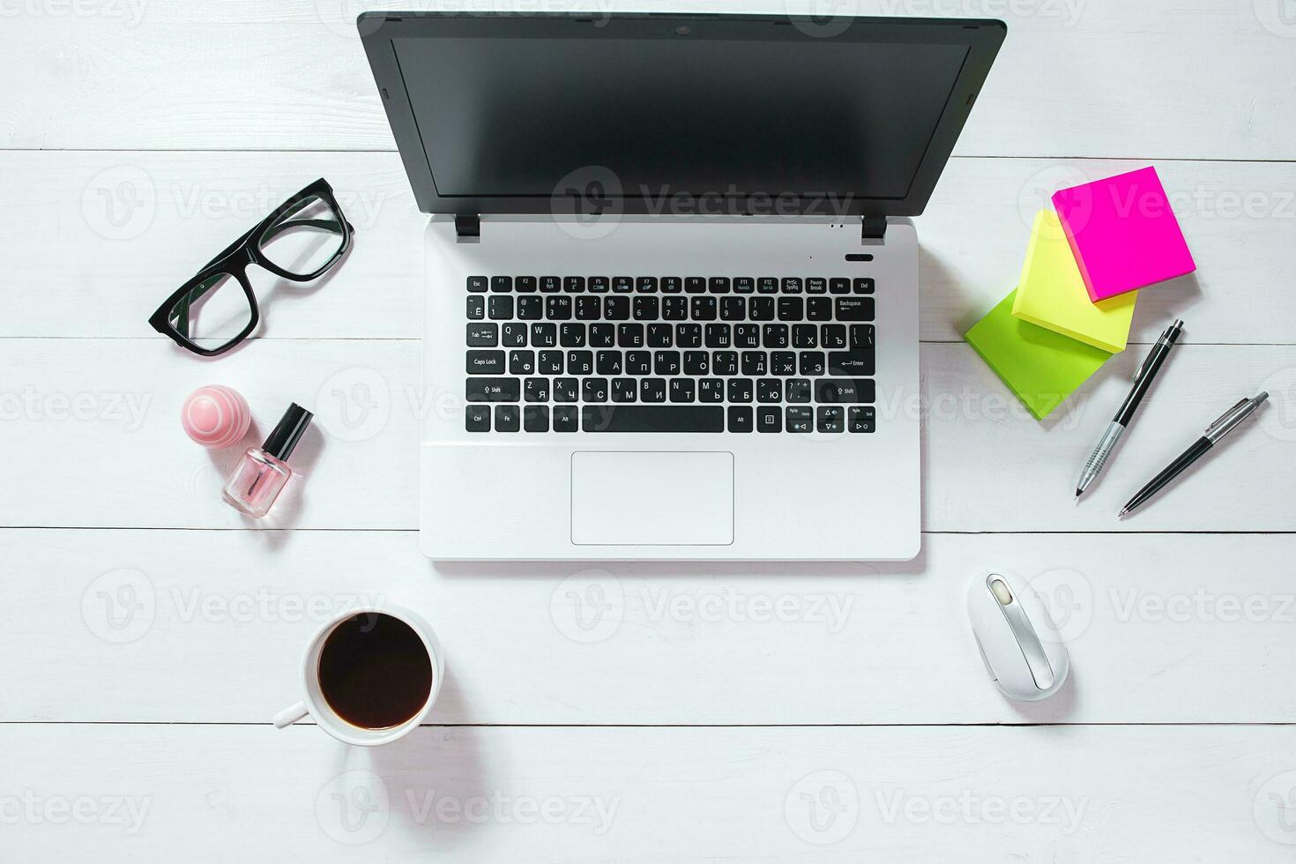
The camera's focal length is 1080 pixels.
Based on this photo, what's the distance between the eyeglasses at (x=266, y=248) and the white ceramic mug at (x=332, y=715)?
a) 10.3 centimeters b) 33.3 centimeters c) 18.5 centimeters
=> b
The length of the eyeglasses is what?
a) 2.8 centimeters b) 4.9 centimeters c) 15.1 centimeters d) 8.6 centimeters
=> c
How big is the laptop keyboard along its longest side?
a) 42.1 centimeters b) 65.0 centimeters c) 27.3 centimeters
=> c
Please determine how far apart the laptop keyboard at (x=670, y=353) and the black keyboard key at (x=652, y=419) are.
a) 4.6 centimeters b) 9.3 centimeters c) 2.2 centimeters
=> a
